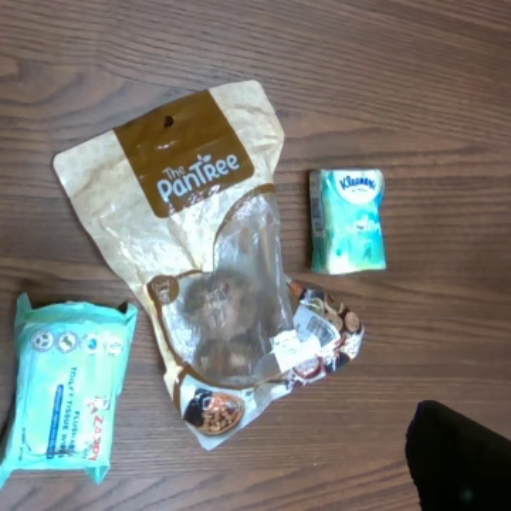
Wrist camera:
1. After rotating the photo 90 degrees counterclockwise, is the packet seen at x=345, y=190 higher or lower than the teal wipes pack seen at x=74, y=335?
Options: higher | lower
higher
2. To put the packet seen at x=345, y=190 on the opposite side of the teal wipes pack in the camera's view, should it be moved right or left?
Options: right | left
left
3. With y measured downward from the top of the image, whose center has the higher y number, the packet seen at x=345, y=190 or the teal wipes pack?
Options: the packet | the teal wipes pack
the teal wipes pack
